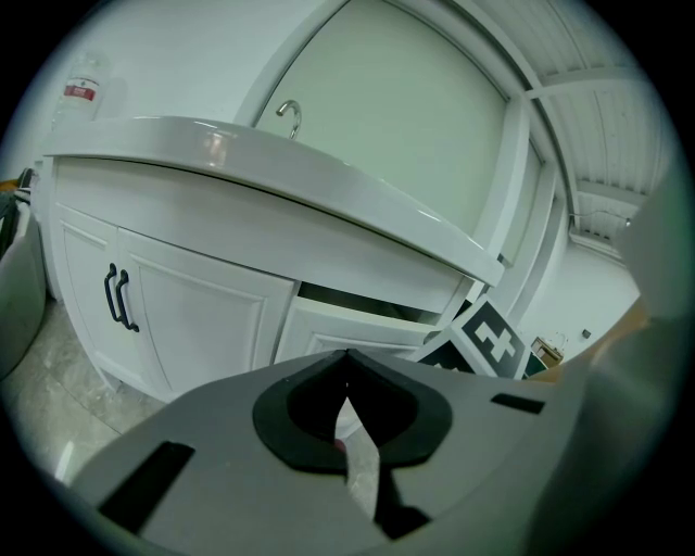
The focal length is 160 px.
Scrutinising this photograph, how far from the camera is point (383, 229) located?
0.546 ft

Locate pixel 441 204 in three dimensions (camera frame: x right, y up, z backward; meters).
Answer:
(0.599, 0.437, -0.884)

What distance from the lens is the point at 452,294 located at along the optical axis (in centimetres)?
28.2

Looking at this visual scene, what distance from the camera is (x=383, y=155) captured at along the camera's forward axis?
700 millimetres

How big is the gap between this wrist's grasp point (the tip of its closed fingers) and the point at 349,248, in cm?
12.8

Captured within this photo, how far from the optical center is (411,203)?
0.530 feet

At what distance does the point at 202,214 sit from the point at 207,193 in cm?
2.4

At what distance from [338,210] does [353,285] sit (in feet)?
0.356

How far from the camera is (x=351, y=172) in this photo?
13.6 centimetres

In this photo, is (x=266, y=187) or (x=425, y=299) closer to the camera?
(x=266, y=187)

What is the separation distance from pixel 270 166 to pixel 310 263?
0.375 ft

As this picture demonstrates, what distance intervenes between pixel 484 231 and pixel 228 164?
143.2 centimetres

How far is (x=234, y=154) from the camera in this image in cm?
10.6

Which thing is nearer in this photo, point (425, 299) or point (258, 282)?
point (258, 282)

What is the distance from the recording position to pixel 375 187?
146 mm

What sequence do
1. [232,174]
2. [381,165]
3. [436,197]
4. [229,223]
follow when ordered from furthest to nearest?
[436,197] > [381,165] > [229,223] > [232,174]

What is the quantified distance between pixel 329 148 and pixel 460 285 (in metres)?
0.753

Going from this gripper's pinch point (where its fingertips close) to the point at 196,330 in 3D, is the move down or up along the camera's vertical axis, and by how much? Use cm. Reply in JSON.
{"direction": "down", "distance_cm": 3.3}

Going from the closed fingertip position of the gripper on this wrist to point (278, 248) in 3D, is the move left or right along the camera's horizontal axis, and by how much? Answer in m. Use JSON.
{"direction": "left", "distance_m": 0.085}

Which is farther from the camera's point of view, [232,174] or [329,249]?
[329,249]

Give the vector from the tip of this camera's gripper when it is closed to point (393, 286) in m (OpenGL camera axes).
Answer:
(0.066, 0.037, -0.130)

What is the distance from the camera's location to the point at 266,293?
20.1 cm

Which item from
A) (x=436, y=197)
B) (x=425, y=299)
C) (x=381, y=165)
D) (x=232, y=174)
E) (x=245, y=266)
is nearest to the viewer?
(x=232, y=174)

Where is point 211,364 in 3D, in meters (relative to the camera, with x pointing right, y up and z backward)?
(-0.238, -0.160, -0.226)

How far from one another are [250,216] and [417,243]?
0.634 feet

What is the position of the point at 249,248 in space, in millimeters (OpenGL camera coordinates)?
(-111, 32, -176)

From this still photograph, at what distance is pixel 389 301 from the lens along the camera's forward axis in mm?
250
